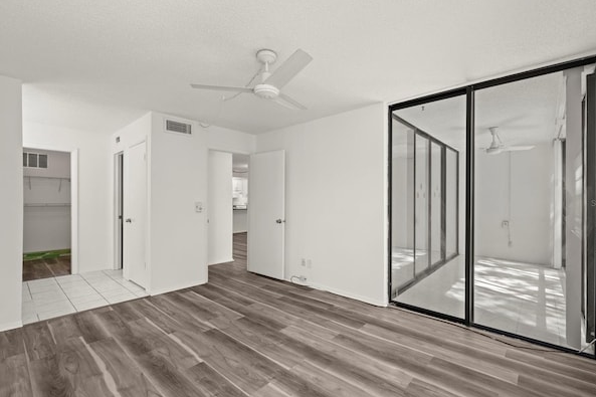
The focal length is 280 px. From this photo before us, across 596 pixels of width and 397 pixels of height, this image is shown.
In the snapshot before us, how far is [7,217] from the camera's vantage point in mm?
2899

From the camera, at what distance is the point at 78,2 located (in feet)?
5.93

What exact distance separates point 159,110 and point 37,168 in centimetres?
453

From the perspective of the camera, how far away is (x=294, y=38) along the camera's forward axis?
213 centimetres

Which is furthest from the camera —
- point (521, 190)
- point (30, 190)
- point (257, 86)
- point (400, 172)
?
point (30, 190)

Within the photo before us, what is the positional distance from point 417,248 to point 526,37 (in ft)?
8.17

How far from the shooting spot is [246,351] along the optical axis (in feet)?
7.86

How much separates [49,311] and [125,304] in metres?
0.77

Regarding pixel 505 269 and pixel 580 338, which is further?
pixel 505 269

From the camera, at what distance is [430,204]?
3471mm

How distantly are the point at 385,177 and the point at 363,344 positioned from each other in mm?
1924

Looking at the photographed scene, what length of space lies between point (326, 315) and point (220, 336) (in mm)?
1172

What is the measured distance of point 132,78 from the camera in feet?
9.52

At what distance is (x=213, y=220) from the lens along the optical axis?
5684 millimetres

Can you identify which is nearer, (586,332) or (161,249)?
(586,332)

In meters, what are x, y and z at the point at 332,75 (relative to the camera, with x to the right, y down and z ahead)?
(0.34, -1.22, 2.78)

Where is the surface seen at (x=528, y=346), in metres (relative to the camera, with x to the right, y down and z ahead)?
(2.06, 1.33, 2.42)

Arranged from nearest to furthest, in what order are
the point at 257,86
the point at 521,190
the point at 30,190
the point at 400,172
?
1. the point at 257,86
2. the point at 521,190
3. the point at 400,172
4. the point at 30,190

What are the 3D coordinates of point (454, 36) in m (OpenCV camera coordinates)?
(1.17, -1.21, 2.07)

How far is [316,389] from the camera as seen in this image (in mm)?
1895

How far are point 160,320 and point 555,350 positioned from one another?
3803 mm

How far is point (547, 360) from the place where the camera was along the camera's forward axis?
2202 millimetres

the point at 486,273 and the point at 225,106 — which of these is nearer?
the point at 486,273
